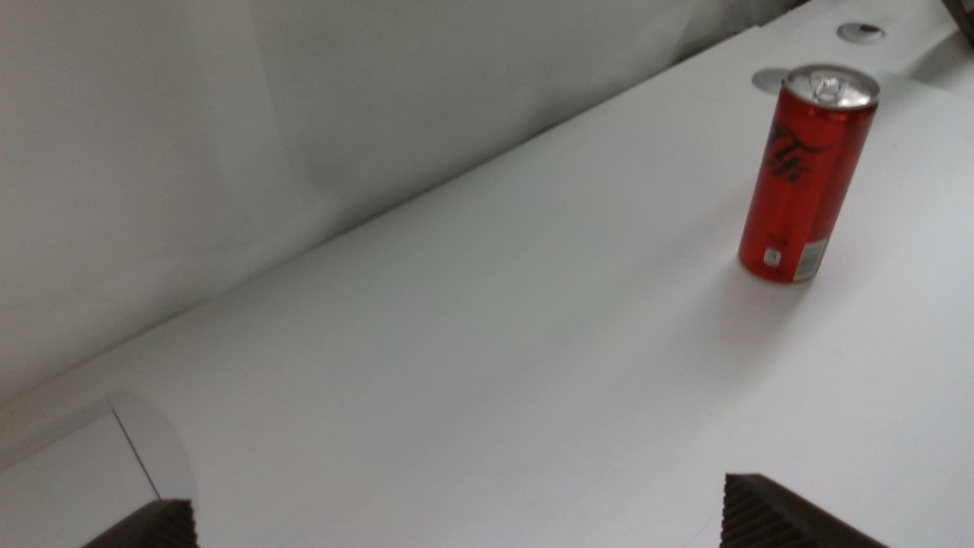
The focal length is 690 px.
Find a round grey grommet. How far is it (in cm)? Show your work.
Pixel: (860, 32)
Opposite edges: (837, 33), (884, 33)
Apparent size = 884 - 837 = 47 px
Actual size: about 5.0 cm
Distance = focal length * actual size / apparent size = 690 * 5.0 / 47 = 73.4 cm
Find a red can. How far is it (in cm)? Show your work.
Pixel: (830, 93)
Opposite edges: (764, 278), (839, 67)
Apparent size = sqrt((839 - 764)^2 + (278 - 67)^2) = 224 px
Actual size: about 13.8 cm
Distance = focal length * actual size / apparent size = 690 * 13.8 / 224 = 42.5 cm
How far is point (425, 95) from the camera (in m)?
0.515
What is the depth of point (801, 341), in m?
0.428
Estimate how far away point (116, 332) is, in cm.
44.6
